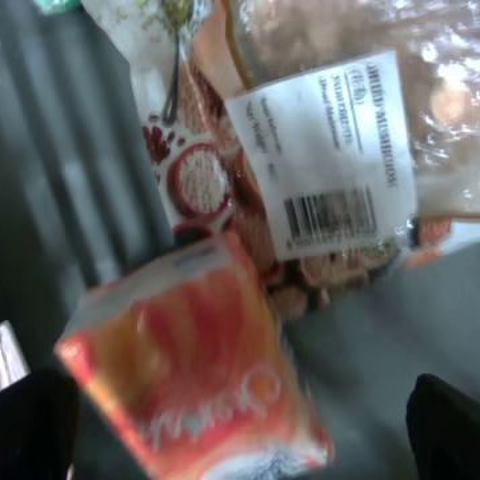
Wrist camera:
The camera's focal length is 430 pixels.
**Question:** What's the move from fingertips to the orange packet seen at (204, 331), per gripper axis? [metres]
**Answer:** Left: 0.007 m, then up: 0.009 m, then forward: 0.011 m

